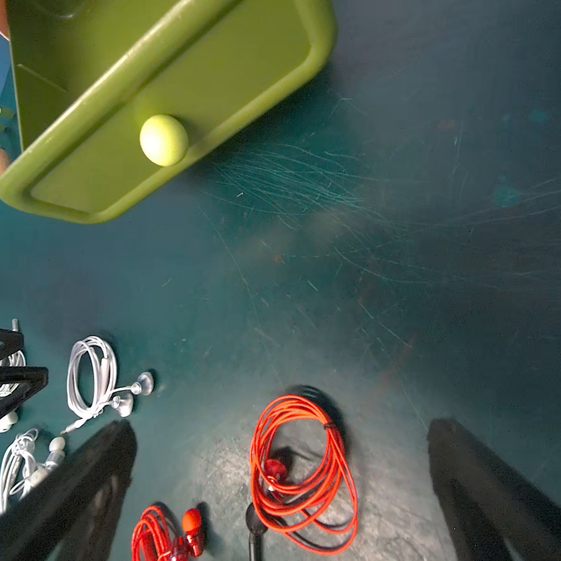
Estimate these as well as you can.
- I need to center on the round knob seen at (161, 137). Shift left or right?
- Pretty sure it's left.
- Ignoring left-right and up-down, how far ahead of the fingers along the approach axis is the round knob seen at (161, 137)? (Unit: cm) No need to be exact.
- 11 cm.
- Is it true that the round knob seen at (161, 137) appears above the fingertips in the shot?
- Yes.
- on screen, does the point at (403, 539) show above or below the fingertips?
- The point at (403, 539) appears below the fingertips in the 2D image.
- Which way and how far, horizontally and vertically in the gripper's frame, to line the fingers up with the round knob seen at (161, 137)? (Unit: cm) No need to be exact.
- You'd move 6 cm left and 7 cm up.
